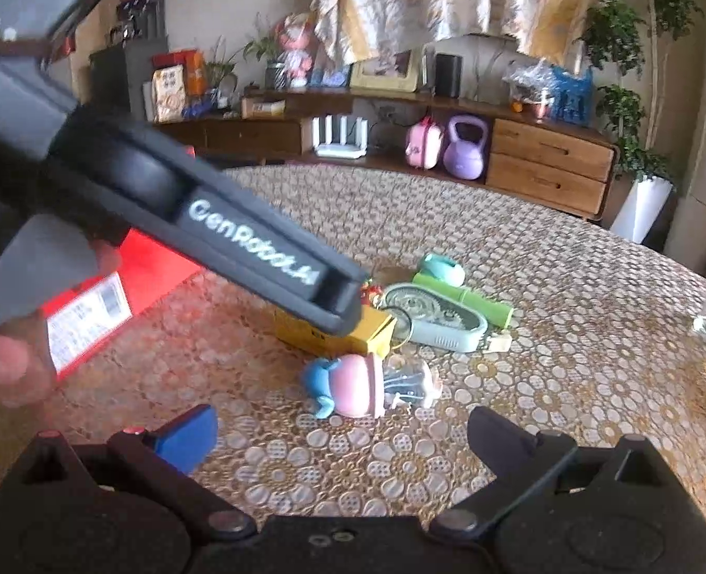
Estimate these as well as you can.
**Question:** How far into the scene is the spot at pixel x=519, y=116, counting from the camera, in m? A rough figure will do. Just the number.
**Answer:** 1.4

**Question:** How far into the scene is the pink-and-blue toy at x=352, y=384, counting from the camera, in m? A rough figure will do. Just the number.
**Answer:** 0.2

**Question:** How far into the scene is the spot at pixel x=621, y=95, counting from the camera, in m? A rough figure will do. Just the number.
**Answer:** 1.2

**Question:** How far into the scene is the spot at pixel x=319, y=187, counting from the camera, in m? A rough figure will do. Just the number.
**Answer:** 0.5

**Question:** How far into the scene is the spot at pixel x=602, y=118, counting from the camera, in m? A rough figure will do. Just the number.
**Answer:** 1.4

